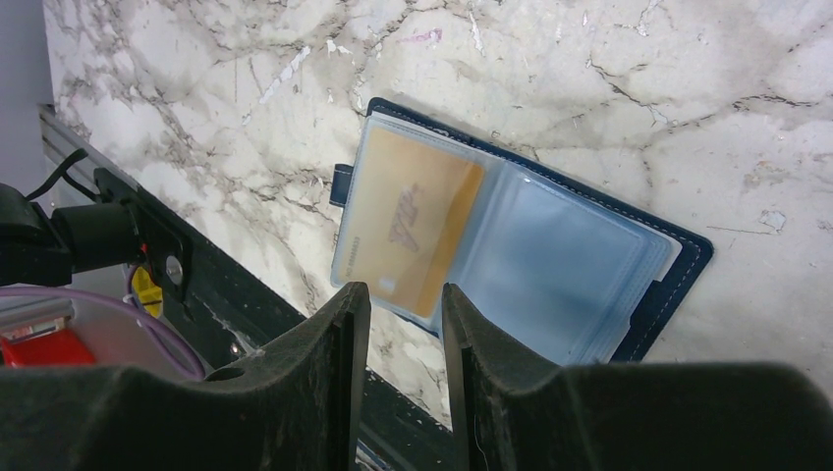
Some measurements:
how wide the tan-gold credit card at pixel (415,182) is? Tell me briefly.
=> Around 2.2 inches, I'd say.
Find the distance between the card holder at pixel (574,296) and the camera. Tell me briefly.
=> Close to 6.7 inches.
